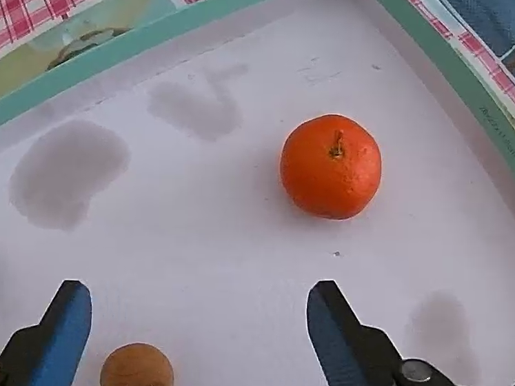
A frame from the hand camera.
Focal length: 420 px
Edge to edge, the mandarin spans 3.9cm.
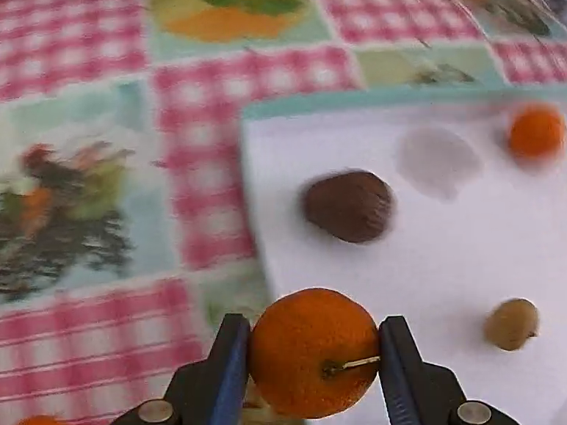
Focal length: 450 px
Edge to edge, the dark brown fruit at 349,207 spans 4.5cm.
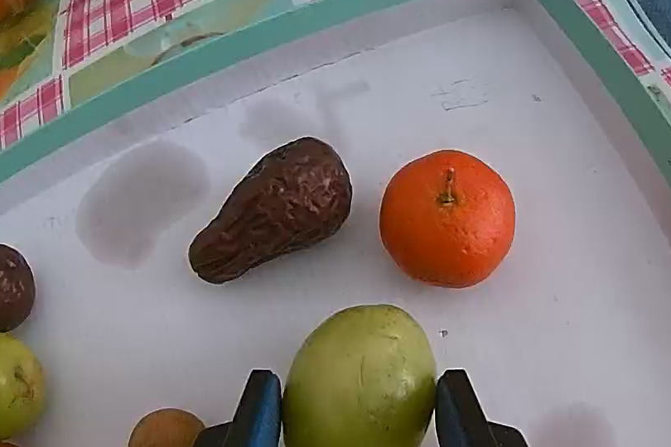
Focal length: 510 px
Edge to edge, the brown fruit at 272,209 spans 2.7cm.
